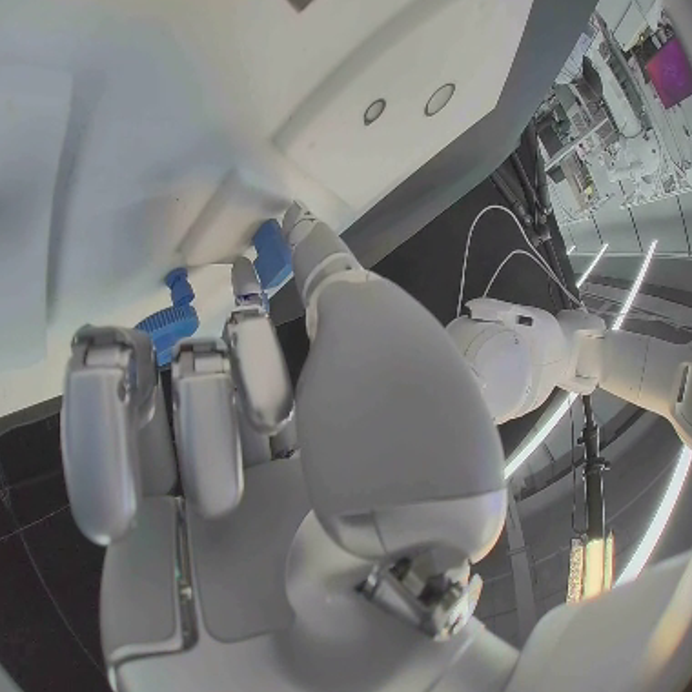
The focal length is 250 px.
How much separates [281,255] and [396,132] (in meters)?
0.09

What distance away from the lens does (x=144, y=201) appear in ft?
0.20

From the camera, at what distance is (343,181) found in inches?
5.22

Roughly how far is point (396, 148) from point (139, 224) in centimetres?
14.7

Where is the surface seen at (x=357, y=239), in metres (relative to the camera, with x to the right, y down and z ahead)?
(0.017, -0.110, 0.308)

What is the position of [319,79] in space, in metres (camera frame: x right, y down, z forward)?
(-0.007, -0.078, 0.068)

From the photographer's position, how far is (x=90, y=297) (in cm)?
7.5

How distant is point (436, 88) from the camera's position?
9.6 cm

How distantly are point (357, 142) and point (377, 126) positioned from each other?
13 millimetres

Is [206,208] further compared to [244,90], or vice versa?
[206,208]

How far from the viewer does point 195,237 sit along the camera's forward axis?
97 millimetres

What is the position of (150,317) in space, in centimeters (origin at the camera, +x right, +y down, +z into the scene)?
(-13.2, -1.2, 13.3)

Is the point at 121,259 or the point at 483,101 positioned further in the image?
the point at 483,101

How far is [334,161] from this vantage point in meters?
0.11

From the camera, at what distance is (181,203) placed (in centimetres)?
7.7

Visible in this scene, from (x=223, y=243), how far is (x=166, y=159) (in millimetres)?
58

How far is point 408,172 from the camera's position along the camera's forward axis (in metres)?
0.19

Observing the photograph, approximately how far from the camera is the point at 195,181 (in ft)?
0.24

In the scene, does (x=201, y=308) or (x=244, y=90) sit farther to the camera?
(x=201, y=308)

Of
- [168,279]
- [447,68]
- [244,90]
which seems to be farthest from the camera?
[168,279]

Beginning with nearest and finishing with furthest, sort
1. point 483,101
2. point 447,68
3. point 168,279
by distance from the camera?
point 447,68 < point 168,279 < point 483,101

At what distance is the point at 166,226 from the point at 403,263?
649mm

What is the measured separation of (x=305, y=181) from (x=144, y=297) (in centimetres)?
11.0
